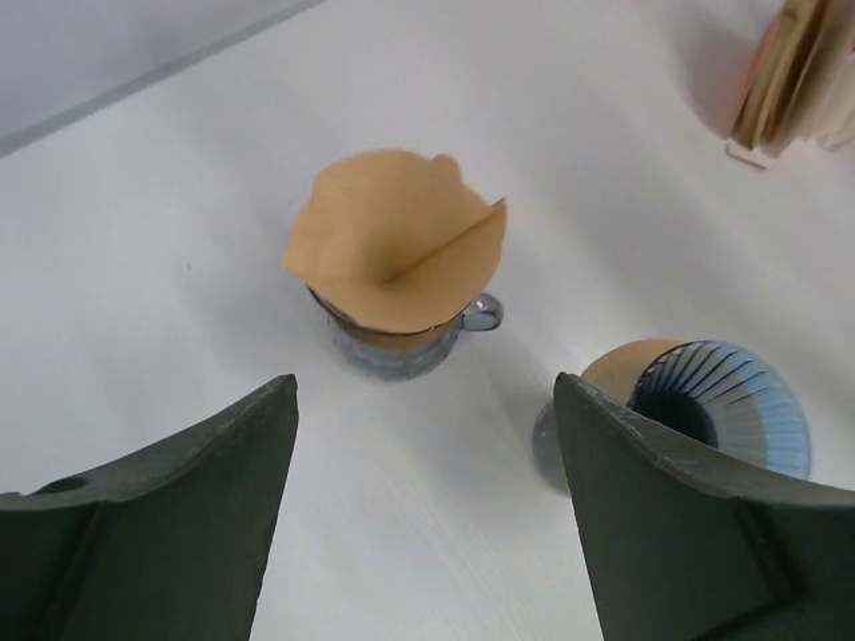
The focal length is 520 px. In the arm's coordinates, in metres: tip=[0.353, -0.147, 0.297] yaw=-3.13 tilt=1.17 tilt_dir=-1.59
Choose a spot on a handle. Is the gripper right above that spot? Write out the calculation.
Handle: at (485, 313)
Spot straight below the gripper: (408, 445)
Gap right in the image ~ 0.054 m
Gap up in the image ~ 0.089 m
Image right, in the arm's axes = (cos(yaw), sin(yaw)) = (cos(-3.13), sin(-3.13)) = (-1.000, -0.012)
Image up, in the arm's axes = (-sin(yaw), cos(yaw)) = (0.012, -1.000)
Move = gap right * image right + gap up * image up = 0.054 * (-1.000, -0.012) + 0.089 * (0.012, -1.000) = (-0.053, -0.090) m
Goal = tip + move = (0.353, -0.147) + (-0.053, -0.090) = (0.300, -0.237) m
Distance to move = sqrt((-0.053)**2 + (-0.090)**2) = 0.104 m
Lined up (within 0.02 m)? 0.104 >= 0.02, so no
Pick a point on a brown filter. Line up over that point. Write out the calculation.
Brown filter: at (393, 241)
Spot straight below the gripper: (408, 445)
Gap right in the image ~ -0.013 m
Gap up in the image ~ 0.118 m
Image right, in the arm's axes = (cos(yaw), sin(yaw)) = (cos(-3.13), sin(-3.13)) = (-1.000, -0.012)
Image up, in the arm's axes = (-sin(yaw), cos(yaw)) = (0.012, -1.000)
Move = gap right * image right + gap up * image up = -0.013 * (-1.000, -0.012) + 0.118 * (0.012, -1.000) = (0.014, -0.118) m
Goal = tip + move = (0.353, -0.147) + (0.014, -0.118) = (0.367, -0.265) m
Distance to move = sqrt(0.014**2 + (-0.118)**2) = 0.119 m
Lined up before the move (within 0.02 m)? 0.119 >= 0.02, so no
